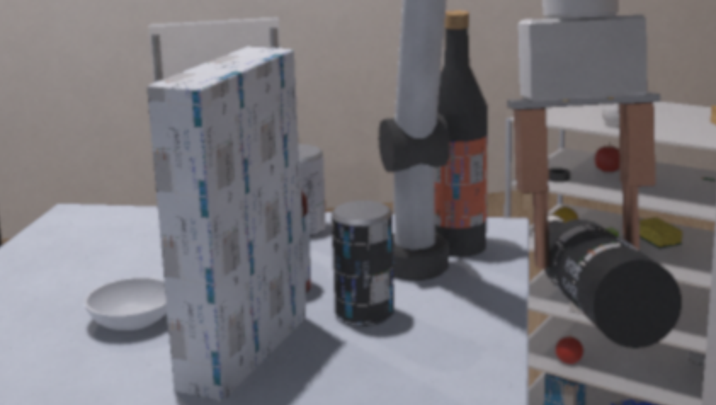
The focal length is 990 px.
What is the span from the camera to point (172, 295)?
919mm

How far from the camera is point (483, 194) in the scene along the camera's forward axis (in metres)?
1.224

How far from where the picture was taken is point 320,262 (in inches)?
48.54

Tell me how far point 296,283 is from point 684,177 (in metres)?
1.501

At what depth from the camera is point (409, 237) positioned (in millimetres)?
1171

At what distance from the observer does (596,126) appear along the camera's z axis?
2.176 m

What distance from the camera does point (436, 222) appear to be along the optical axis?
4.041 ft

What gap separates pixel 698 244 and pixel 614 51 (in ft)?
5.663

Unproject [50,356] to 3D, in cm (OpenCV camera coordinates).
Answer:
(-31.4, 15.7, 103.0)

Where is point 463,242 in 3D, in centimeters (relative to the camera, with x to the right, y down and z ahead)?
(13.1, 4.9, 122.8)

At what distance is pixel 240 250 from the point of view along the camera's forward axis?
3.065 feet

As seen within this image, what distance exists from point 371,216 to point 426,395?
0.199 m

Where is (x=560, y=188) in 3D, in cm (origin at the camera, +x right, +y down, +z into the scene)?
(46.5, -3.3, 225.9)

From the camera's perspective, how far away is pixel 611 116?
2147 millimetres

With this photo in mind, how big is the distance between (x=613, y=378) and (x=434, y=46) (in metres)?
1.512

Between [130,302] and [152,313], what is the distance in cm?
7.9

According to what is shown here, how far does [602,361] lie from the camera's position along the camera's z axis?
2.435 metres
